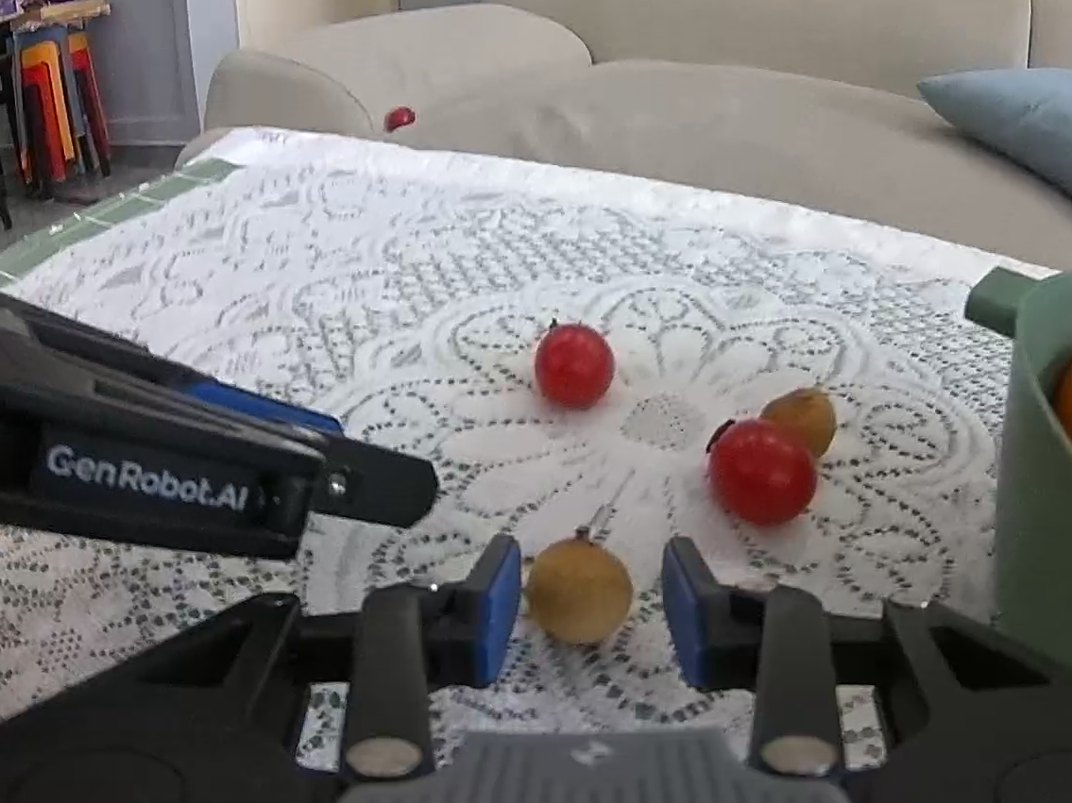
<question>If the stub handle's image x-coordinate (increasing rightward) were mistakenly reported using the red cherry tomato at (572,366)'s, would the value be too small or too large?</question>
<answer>too small</answer>
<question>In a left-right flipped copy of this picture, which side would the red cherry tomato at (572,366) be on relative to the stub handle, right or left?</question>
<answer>right</answer>
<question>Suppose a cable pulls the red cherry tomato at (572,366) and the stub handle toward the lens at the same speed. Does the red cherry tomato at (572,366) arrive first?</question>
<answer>no</answer>
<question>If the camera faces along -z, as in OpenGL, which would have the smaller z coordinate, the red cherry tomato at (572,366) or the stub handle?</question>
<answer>the red cherry tomato</answer>
